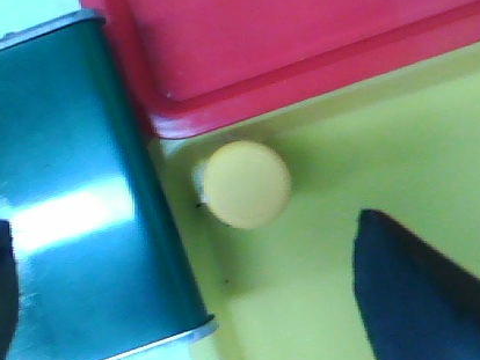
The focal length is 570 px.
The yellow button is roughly 3.9 cm across.
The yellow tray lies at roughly 31.0 cm from the camera.
